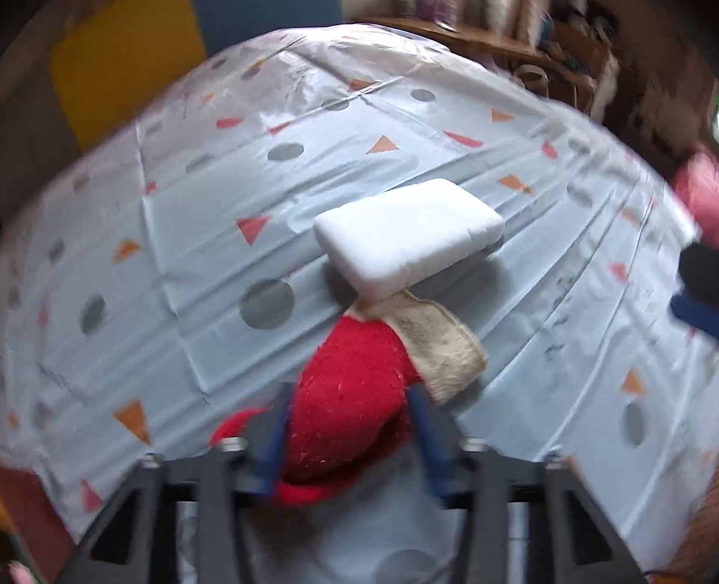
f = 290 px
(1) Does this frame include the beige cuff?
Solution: Yes
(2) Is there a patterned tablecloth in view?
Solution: Yes
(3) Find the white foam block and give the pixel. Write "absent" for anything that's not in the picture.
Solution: (408, 236)
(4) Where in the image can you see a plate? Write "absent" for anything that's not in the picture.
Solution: absent
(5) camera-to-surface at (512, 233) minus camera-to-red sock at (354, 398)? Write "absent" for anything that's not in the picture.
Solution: 7.4 centimetres
